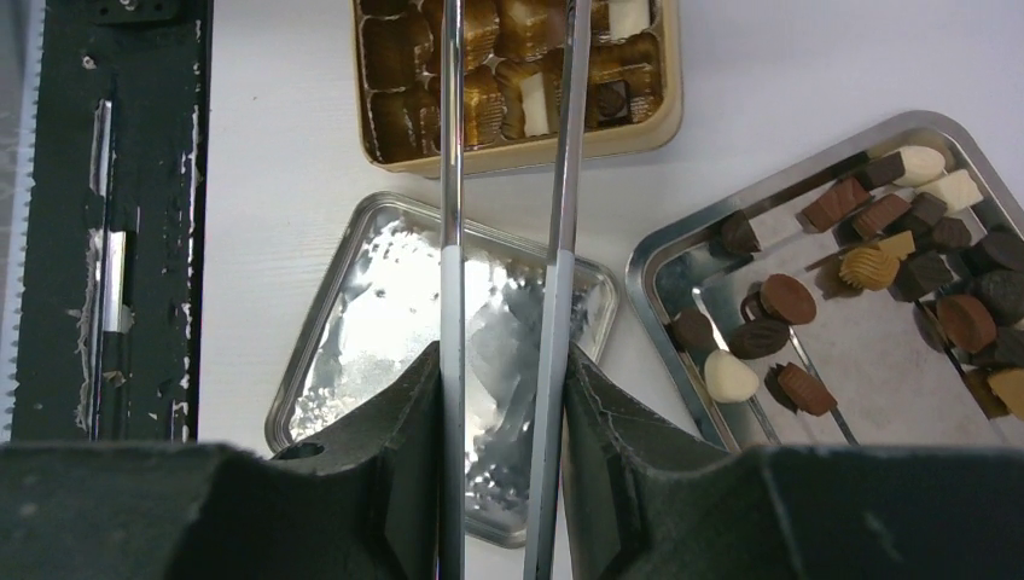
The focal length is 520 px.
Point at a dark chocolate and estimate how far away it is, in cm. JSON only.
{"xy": [758, 338], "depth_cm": 32.3}
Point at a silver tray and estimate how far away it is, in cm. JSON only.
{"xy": [890, 373], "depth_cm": 33.3}
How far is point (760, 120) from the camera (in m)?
0.364
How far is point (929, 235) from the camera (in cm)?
33.2
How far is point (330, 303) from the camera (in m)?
0.347
